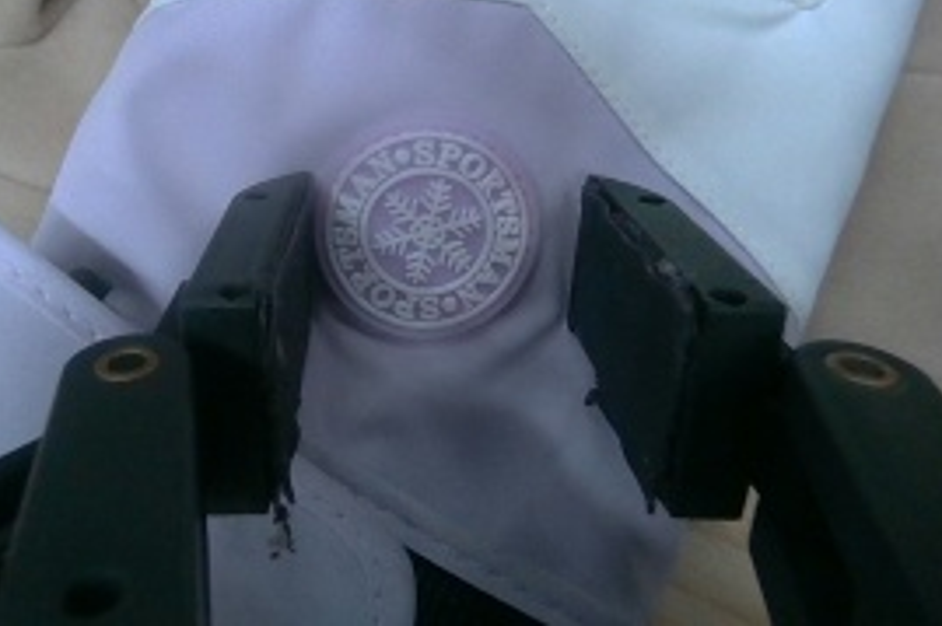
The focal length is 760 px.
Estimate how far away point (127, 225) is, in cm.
9.9
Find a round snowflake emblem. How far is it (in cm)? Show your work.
Position in the image: (428, 229)
Edge pixels: (323, 232), (527, 232)
Span in pixels = 527 − 323 = 204 px
True span ≈ 2.6 cm
Distance from the camera = focal length × true span / span in pixels = 760 × 2.6 / 204 = 9.7 cm
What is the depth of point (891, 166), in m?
0.120
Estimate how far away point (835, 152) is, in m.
0.112
